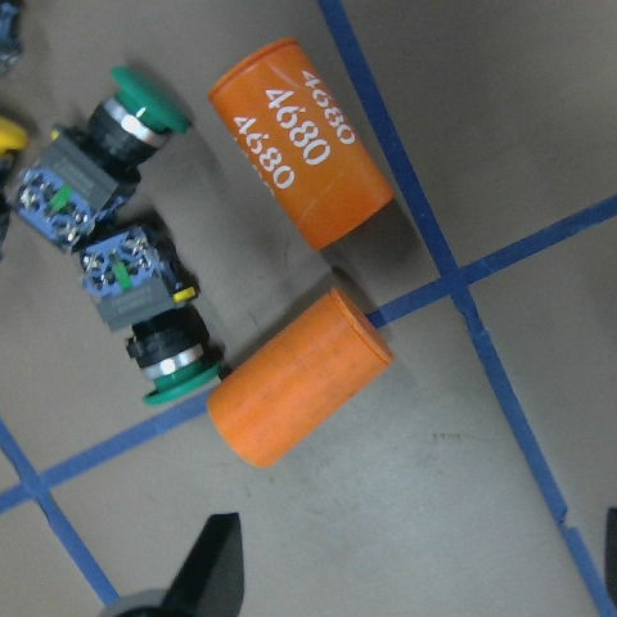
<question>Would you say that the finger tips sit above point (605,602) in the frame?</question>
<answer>yes</answer>
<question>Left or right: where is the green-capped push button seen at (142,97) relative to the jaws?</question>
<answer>left</answer>
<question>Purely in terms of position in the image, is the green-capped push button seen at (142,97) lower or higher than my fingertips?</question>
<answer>higher</answer>
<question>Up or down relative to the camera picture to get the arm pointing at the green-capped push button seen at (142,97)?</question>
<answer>up</answer>
